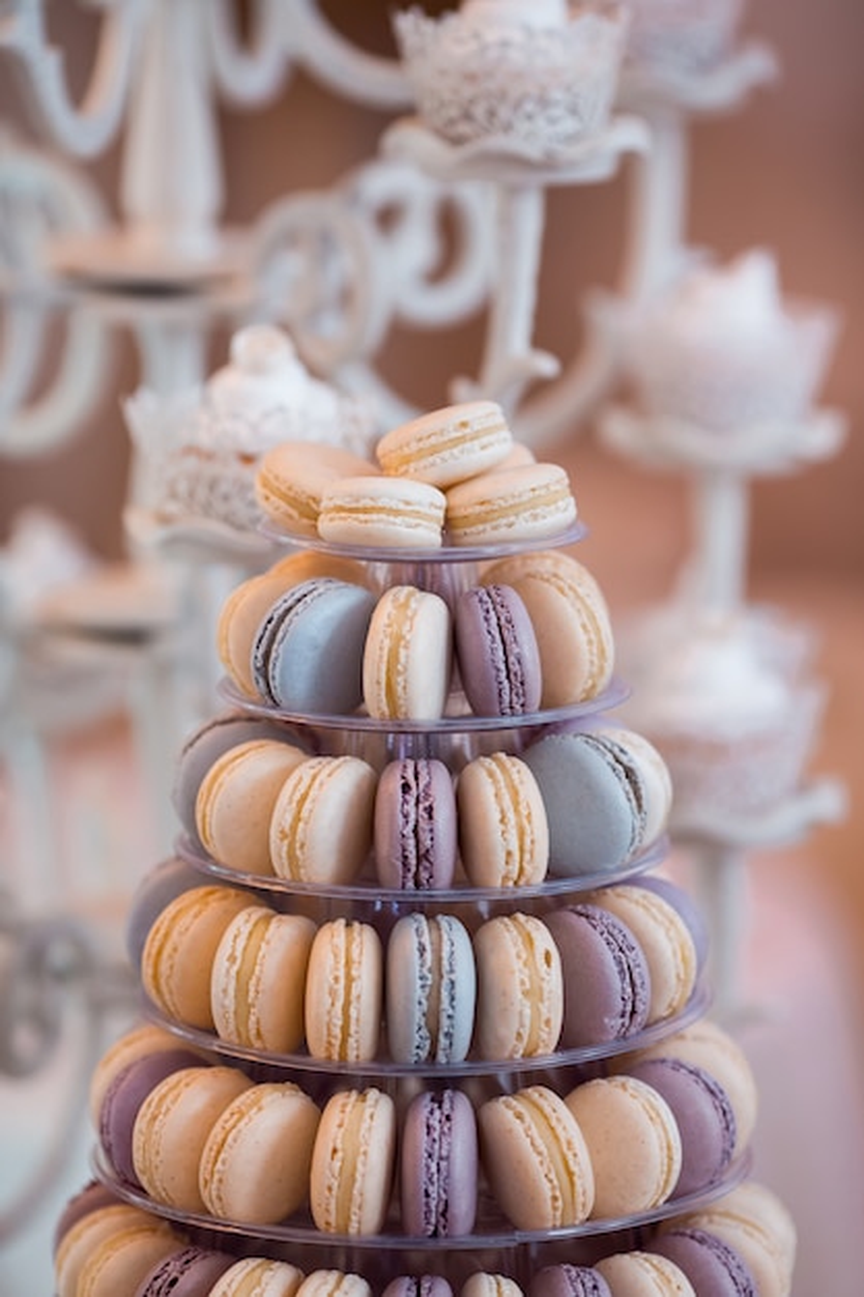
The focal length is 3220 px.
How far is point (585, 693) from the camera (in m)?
0.990
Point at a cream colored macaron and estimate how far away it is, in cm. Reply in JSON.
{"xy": [262, 978], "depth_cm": 96.3}
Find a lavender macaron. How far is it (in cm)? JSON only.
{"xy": [589, 800], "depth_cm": 97.5}
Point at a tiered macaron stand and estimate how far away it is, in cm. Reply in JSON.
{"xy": [394, 904], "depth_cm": 98.1}
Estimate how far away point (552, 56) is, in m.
1.187
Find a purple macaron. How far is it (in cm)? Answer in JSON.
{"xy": [440, 1165], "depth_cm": 94.7}
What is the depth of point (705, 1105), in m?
0.989
